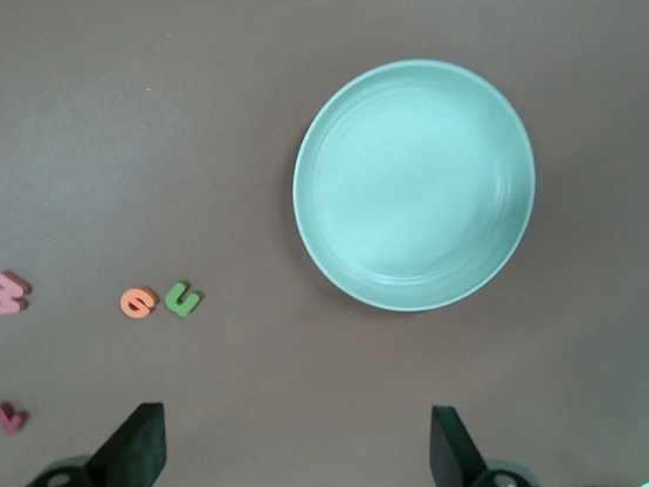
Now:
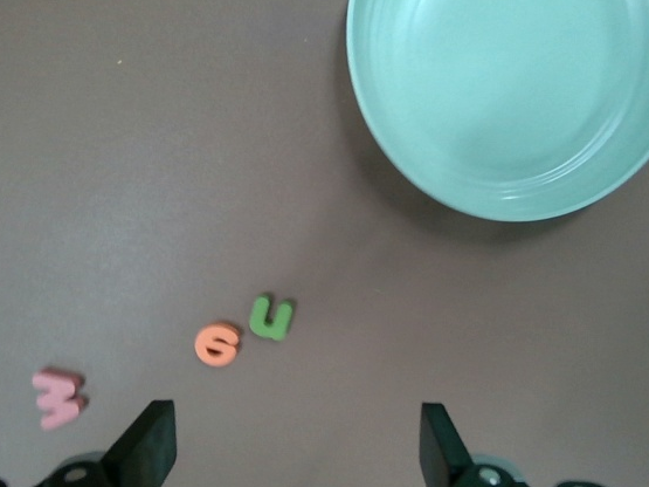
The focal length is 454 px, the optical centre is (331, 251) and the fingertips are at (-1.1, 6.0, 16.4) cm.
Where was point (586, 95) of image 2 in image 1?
[448, 239]
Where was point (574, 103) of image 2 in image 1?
[439, 242]
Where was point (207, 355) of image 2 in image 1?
[127, 307]
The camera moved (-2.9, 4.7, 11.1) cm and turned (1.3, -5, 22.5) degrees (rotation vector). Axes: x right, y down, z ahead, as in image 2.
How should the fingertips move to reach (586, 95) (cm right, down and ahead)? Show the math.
In image 1: (448, 239)
Lens distortion: small
Corrected for the turn = (448, 239) rotated by (-1.3, 5, -22.5) degrees = (478, 196)
Parallax in x = 478 - 586 = -108 px
Pixels from centre = 478 - 331 = 147 px
Depth = (focal length × move right - pixels from centre × move ahead) / parallax = (454 × (-2.9) - 147 × 11.1) / (-108) = (-1316.6 - 1631.7) / (-108) = -2948.3 / (-108) = 27.3 cm
Right of the camera ≈ 15.5 cm
Down from the camera ≈ -9.5 cm
From the fingertips = (right, down, depth) - fingertips = (15.5, -9.5, 27.3) - (-1.1, 6.0, 16.4) = (16.6, -15.5, 10.9) cm
Between the fingers? no
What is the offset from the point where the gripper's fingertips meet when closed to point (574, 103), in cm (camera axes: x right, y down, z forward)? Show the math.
In image 1: (439, 242)
Lens distortion: small
Corrected for the turn = (439, 242) rotated by (-1.3, 5, -22.5) degrees = (471, 203)
Parallax in x = 471 - 574 = -103 px
Pixels from centre = 471 - 331 = 140 px
Depth = (focal length × move right - pixels from centre × move ahead) / parallax = (454 × (-2.9) - 140 × 11.1) / (-103) = (-1316.6 - 1554) / (-103) = -2870.6 / (-103) = 27.9 cm
Right of the camera ≈ 15.1 cm
Down from the camera ≈ -9.2 cm
From the fingertips = (right, down, depth) - fingertips = (15.1, -9.2, 27.9) - (-1.1, 6.0, 16.4) = (16.2, -15.2, 11.5) cm
Between the fingers? no
